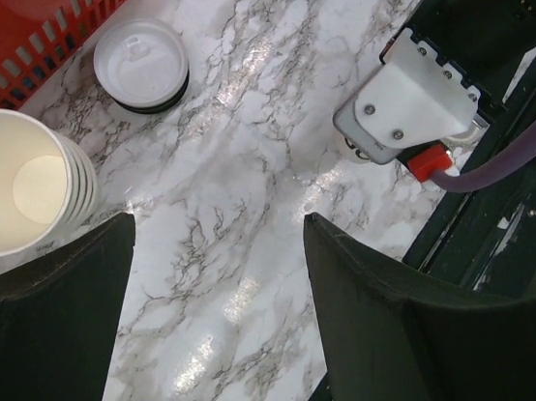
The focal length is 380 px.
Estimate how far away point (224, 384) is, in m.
0.408
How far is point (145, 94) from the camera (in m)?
0.383
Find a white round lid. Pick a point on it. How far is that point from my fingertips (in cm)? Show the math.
Where the fingertips would meet: at (217, 221), depth ≈ 14.9 cm
White round lid: at (139, 55), depth ≈ 39.0 cm
Forward = object depth - fingertip depth = 39.0 - 14.9 = 24.1 cm
Right of the fingertips ≈ -9.1 cm
Down from the fingertips ≈ -14.1 cm
Total distance = √(forward² + right² + down²) = √(24.1² + (-9.1)² + (-14.1)²) = 29.4 cm
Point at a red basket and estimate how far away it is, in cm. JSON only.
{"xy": [11, 4], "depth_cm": 25.4}
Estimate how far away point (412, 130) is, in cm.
19.5
